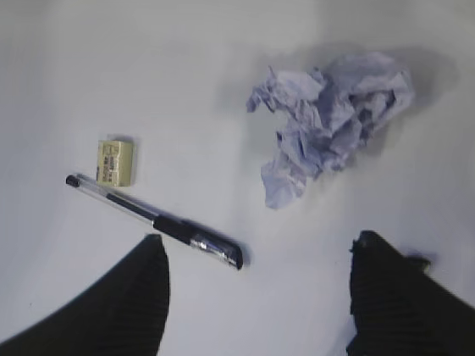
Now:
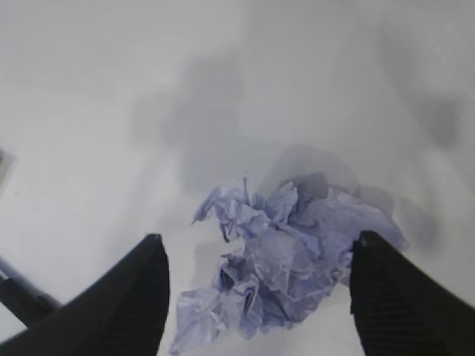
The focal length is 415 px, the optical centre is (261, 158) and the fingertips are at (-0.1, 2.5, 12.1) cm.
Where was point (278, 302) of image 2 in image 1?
[329, 149]
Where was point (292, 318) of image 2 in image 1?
[342, 154]
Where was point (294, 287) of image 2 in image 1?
[325, 119]
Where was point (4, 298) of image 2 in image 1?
[162, 228]
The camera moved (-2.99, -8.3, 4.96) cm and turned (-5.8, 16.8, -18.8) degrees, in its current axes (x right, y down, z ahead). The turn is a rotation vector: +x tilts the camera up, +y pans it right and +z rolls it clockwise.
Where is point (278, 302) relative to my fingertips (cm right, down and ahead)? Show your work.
Match in image 1: (329, 149)
Lens distortion: small
With the camera's turn undone = (329, 149) rotated by (5.8, -16.8, 18.8) degrees = (215, 110)
Shift in y = 110 - 302 = -192 px
Pixels from centre = 110 - 158 = -48 px
Depth = (focal length * move down - pixels from centre * move ahead) / shift = (415 * (-8.3) - (-48) * 4.96) / (-192) = (-3444.5 - (-238.08)) / (-192) = -3206.42 / (-192) = 16.7 cm
Right of the camera = (x - centre x) * depth / focal length = (278 - 261) * 16.7 / 415 = 0.7 cm
Down from the camera = (y - centre y) * depth / focal length = (302 - 158) * 16.7 / 415 = 5.8 cm
From the fingertips = (right, down, depth) - fingertips = (0.7, 5.8, 16.7) - (-0.1, 2.5, 12.1) = (0.8, 3.3, 4.6) cm
Would the fingertips close on that exact spot? no
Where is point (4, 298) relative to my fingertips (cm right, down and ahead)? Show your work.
Match in image 1: (162, 228)
Lens distortion: small
With the camera's turn undone = (162, 228) rotated by (5.8, -16.8, 18.8) degrees = (10, 131)
Shift in y = 131 - 298 = -167 px
Pixels from centre = 131 - 158 = -27 px
Depth = (focal length * move down - pixels from centre * move ahead) / shift = (415 * (-8.3) - (-27) * 4.96) / (-167) = (-3444.5 - (-133.92)) / (-167) = -3310.58 / (-167) = 19.8 cm
Right of the camera: about -12.1 cm
Down from the camera: about 6.7 cm
From the fingertips = (right, down, depth) - fingertips = (-12.1, 6.7, 19.8) - (-0.1, 2.5, 12.1) = (-12.0, 4.2, 7.7) cm
Would the fingertips close on that exact spot? no
